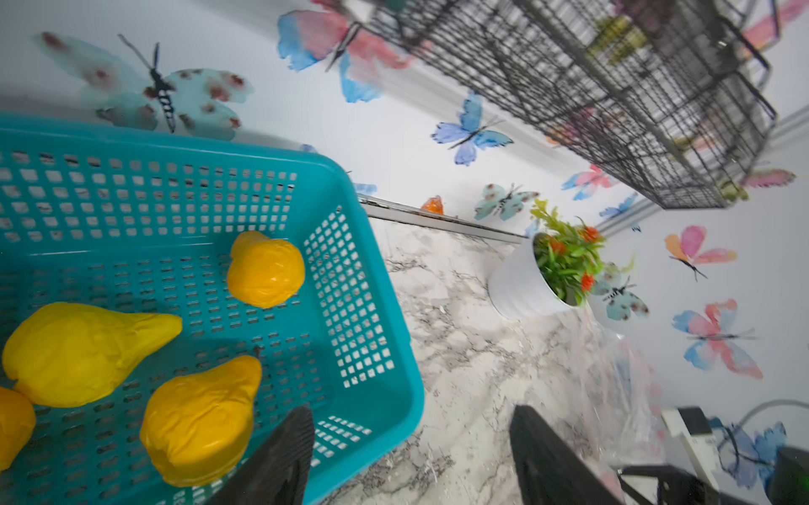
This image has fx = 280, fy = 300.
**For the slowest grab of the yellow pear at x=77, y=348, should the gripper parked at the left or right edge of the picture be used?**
Right.

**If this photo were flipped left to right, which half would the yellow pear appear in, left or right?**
Right.

